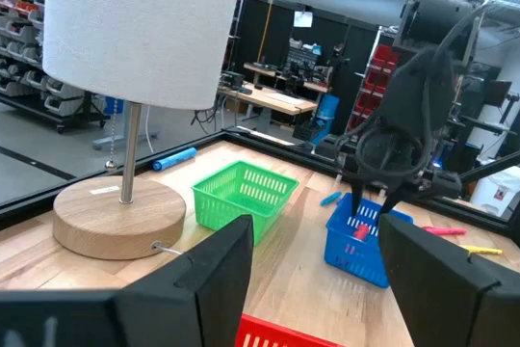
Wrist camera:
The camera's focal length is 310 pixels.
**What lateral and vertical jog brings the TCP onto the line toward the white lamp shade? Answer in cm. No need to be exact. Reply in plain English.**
You'd go 14 cm left and 7 cm up.

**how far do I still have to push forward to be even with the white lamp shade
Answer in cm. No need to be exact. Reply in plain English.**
About 18 cm, forward only.

